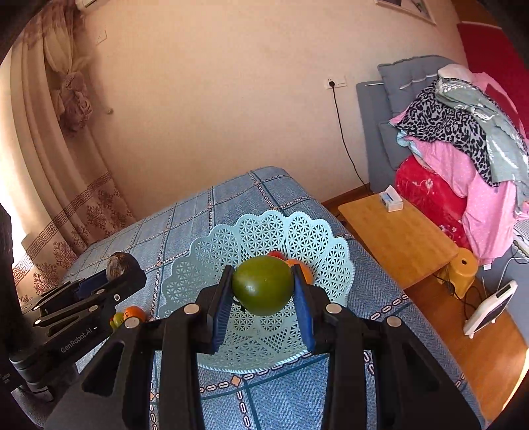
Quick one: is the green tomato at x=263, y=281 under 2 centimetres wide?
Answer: No
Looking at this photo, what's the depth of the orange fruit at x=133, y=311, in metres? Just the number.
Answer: 0.244
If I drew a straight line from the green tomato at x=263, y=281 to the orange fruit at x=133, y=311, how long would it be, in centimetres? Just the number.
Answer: 27.1
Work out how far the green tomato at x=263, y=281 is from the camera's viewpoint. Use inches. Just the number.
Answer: 3.9
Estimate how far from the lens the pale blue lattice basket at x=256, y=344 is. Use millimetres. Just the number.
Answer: 183
